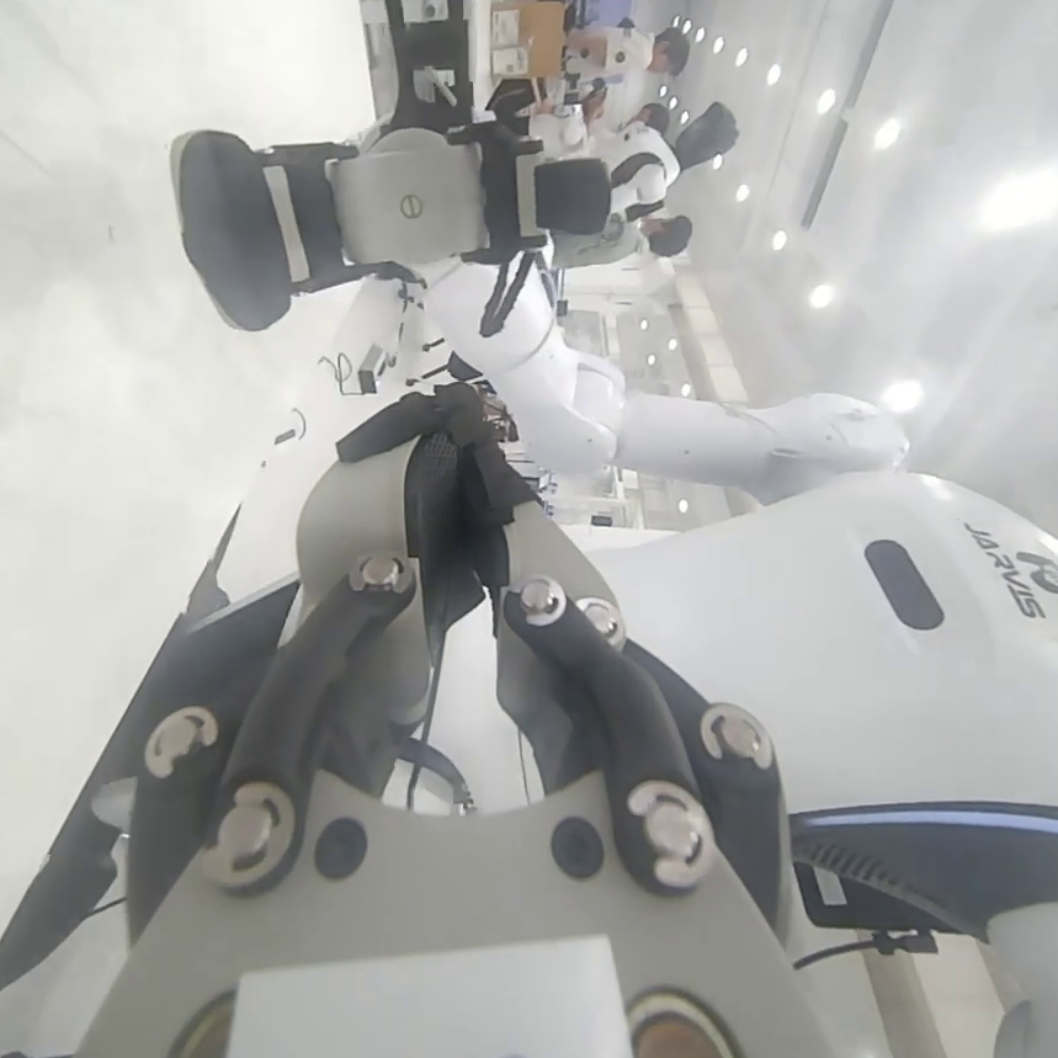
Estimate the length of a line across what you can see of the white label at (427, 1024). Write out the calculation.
Physical size ≈ 3.2 cm
Edges: (234, 1024), (626, 1024)
Size in pixels = 626 − 234 = 392 px
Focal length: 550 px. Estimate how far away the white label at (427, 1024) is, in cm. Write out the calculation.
Distance = focal length × physical size ÷ size in pixels = 550 × 3.2 ÷ 392 = 4.5 cm
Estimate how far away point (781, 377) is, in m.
5.390
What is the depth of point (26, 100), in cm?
24.4
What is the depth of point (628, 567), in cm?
45.7
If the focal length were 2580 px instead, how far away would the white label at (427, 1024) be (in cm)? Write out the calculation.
Distance = focal length × physical size ÷ size in pixels = 2580 × 3.2 ÷ 392 = 21.1 cm
